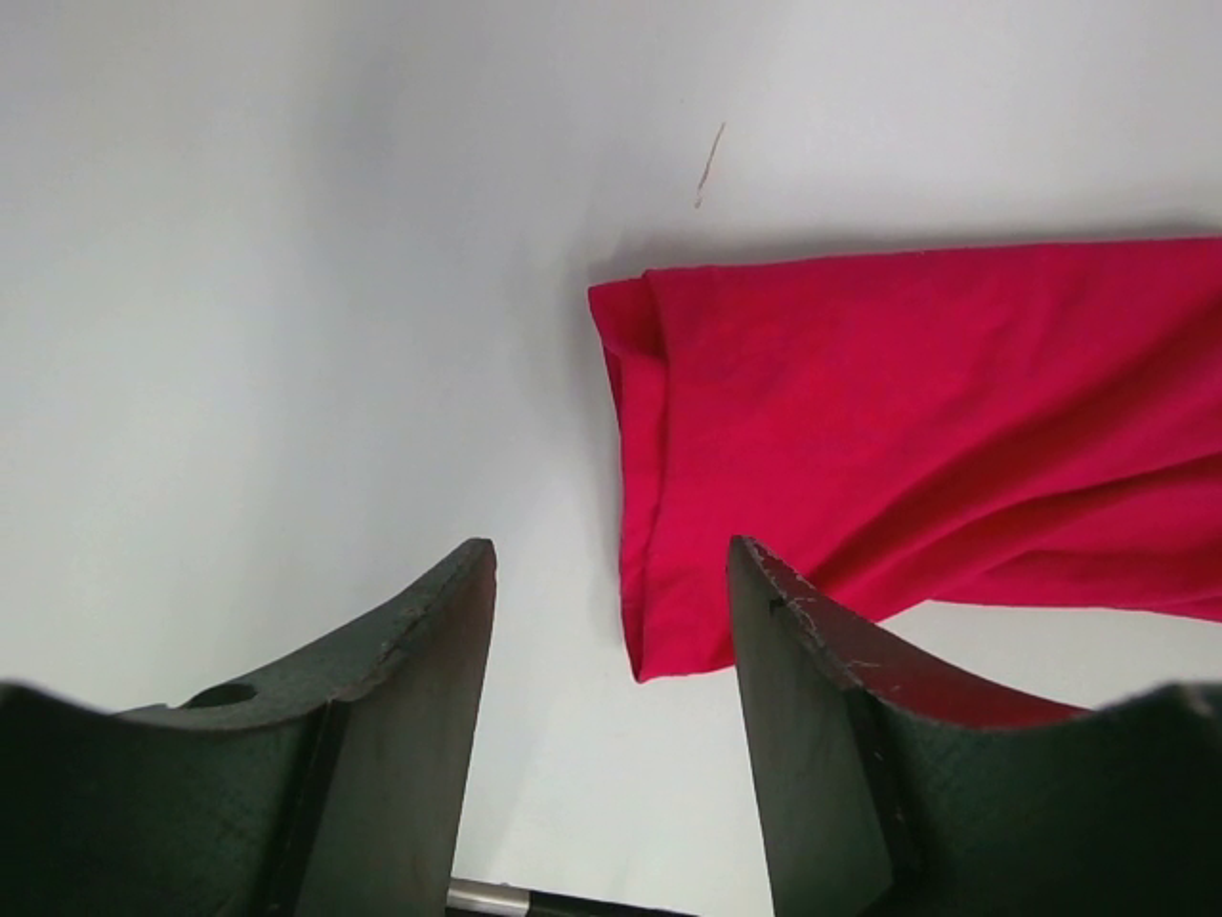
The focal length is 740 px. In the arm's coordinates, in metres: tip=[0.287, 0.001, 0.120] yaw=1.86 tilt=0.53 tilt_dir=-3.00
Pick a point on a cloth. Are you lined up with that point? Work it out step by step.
Cloth: at (965, 425)
Going straight down, the gripper lands at: (575, 401)
Offset right in the picture ~ 0.132 m
Offset up in the picture ~ -0.008 m
Picture right, in the arm's axes = (cos(yaw), sin(yaw)) = (cos(1.86), sin(1.86)) = (-0.285, 0.958)
Picture up, in the arm's axes = (-sin(yaw), cos(yaw)) = (-0.958, -0.285)
Move = offset right * picture right + offset up * picture up = 0.132 * (-0.285, 0.958) + (-0.008) * (-0.958, -0.285) = (-0.030, 0.129) m
New position = tip + move = (0.287, 0.001) + (-0.030, 0.129) = (0.257, 0.130) m
Distance to move = sqrt((-0.030)**2 + 0.129**2) = 0.132 m
Lined up (within 0.02 m)? 0.132 >= 0.02, so no
